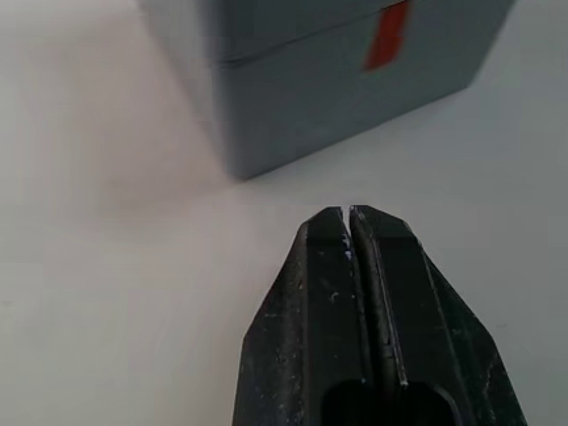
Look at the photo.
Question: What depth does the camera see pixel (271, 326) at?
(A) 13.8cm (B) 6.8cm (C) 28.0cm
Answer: B

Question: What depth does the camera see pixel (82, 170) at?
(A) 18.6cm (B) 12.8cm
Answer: B

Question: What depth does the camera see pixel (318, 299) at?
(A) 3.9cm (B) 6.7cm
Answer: B

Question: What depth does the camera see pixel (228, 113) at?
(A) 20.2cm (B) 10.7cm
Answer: B

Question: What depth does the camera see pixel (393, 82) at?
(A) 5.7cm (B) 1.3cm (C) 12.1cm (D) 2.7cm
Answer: C

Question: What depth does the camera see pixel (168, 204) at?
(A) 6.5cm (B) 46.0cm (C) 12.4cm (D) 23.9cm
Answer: C

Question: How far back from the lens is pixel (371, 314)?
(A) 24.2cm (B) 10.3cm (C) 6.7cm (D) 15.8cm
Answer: C

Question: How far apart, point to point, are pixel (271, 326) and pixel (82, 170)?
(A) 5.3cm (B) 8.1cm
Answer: B

